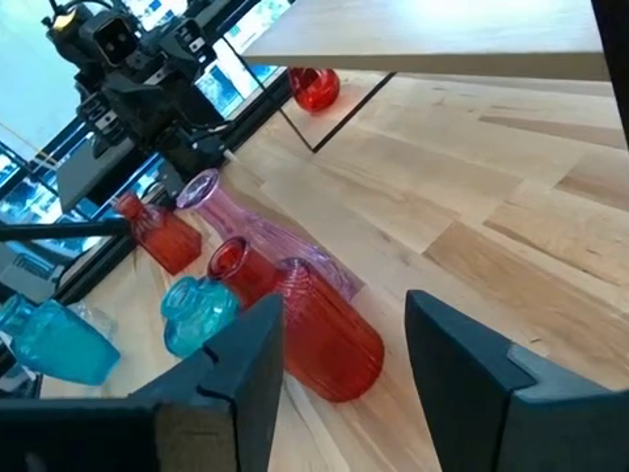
estimated depth of the spot at (x=50, y=70) (centimetres): 258.7
front-most of the spot at (x=249, y=348), the spot at (x=354, y=47): spot at (x=249, y=348)
nearer the camera, the spot at (x=231, y=252) or the spot at (x=252, y=58): spot at (x=231, y=252)
3D dist the spot at (x=290, y=114) to the spot at (x=252, y=58) (centimetres): 24.7
